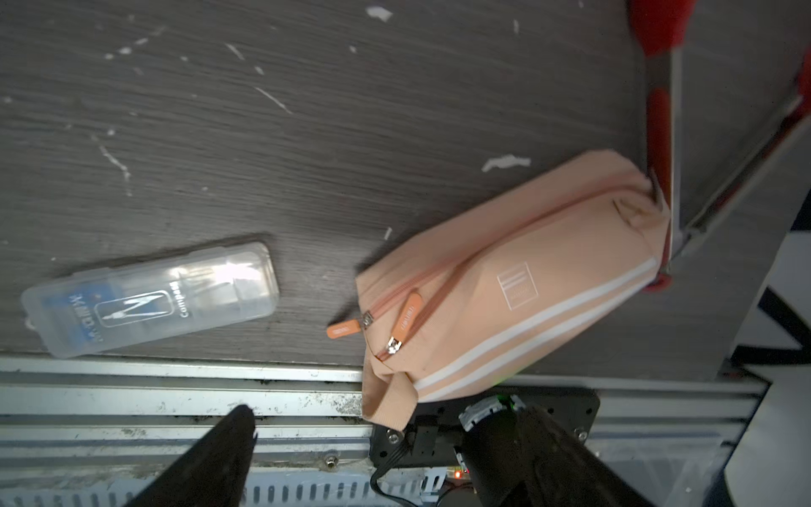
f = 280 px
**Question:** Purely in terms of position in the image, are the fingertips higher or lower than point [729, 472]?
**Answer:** Higher.

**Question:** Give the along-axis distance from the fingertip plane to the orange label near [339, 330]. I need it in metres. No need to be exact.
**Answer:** Around 0.09 m.

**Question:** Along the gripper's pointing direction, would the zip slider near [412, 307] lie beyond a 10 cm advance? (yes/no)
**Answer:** No.

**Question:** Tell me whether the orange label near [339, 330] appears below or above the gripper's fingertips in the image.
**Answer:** Above.

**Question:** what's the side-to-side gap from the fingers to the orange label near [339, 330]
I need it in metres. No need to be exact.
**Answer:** 0.04 m left.

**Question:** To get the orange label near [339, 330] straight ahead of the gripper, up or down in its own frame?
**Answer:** Down.

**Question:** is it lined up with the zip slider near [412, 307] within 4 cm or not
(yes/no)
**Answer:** Yes.

